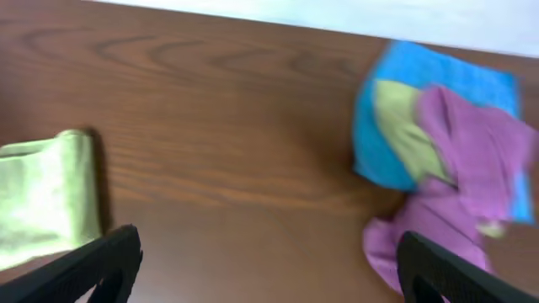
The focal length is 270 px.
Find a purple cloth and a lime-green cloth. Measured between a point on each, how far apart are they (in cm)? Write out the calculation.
Purple cloth: at (483, 140), depth ≈ 41.7 cm
Lime-green cloth: at (408, 140), depth ≈ 43.1 cm
Offset in the image plane ≈ 10.9 cm
Depth offset = 43.1 - 41.7 = 1.4 cm
Total distance = sqrt(offset in the image plane^2 + depth offset^2) = sqrt(10.9^2 + 1.4^2) = 11.0 cm
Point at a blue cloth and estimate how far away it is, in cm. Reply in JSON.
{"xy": [413, 66], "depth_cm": 50.6}
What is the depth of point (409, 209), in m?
0.390
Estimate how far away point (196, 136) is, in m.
0.424
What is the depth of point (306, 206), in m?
0.403
